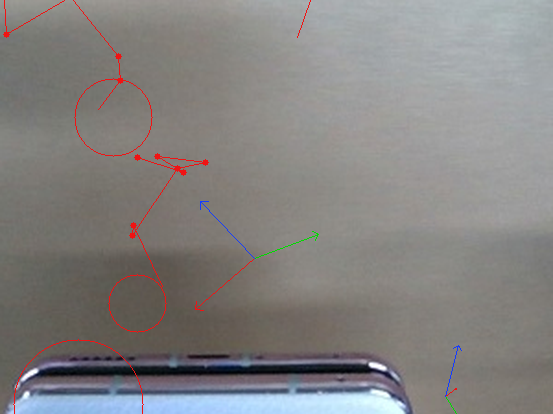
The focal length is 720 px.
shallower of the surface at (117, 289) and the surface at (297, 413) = surface at (297, 413)
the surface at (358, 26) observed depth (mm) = 215
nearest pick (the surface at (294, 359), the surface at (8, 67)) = surface at (294, 359)
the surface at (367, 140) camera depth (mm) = 222
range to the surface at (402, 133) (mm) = 222
